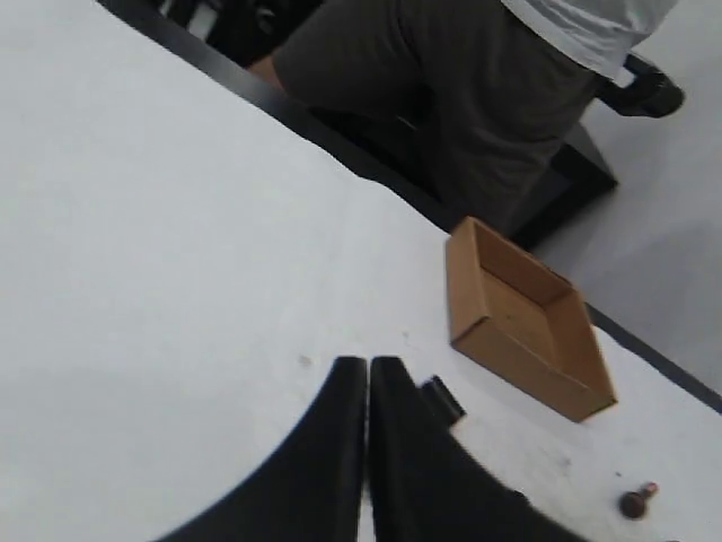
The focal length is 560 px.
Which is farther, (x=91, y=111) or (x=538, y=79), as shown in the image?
(x=538, y=79)

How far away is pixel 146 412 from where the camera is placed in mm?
250

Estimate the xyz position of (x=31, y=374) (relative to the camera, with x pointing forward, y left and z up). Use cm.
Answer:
(23.1, 13.6, -5.2)

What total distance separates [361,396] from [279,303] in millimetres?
263

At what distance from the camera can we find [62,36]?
1.350 feet

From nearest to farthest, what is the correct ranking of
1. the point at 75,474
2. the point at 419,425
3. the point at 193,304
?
the point at 419,425
the point at 75,474
the point at 193,304

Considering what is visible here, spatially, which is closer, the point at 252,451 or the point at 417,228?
the point at 252,451

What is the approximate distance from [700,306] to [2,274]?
1120 millimetres

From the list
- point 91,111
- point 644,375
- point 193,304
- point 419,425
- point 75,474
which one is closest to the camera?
point 419,425

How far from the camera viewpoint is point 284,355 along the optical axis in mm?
326

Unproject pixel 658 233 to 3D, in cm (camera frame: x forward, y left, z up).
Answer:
(123.3, -65.0, 3.0)

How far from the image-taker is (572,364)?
0.529 meters

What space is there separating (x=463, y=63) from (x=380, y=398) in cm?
72.8

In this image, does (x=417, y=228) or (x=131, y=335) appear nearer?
(x=131, y=335)

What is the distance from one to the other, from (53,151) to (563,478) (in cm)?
40.8

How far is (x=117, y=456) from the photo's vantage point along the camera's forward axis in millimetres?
230

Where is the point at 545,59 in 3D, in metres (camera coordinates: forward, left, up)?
(0.709, -0.232, 0.237)

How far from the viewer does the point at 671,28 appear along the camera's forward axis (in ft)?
4.900

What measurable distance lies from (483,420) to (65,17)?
435 mm

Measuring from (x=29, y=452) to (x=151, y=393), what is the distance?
0.056 metres

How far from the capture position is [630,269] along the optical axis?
125.3 centimetres

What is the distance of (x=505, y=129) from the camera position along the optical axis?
789mm

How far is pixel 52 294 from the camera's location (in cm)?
26.2
